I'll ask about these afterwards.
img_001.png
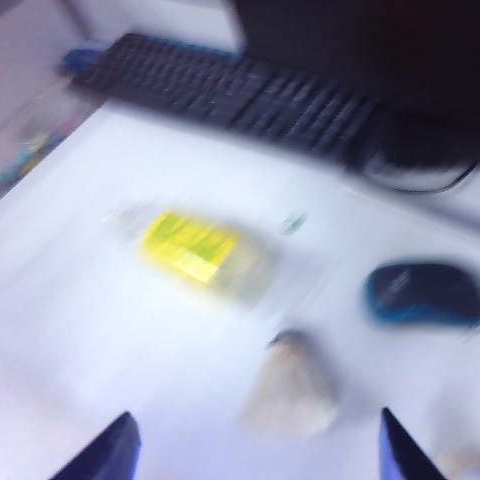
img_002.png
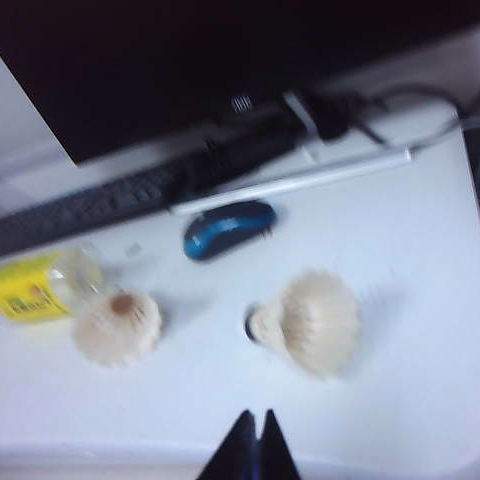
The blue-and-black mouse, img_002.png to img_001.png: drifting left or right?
right
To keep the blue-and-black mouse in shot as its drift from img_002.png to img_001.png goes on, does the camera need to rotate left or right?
right
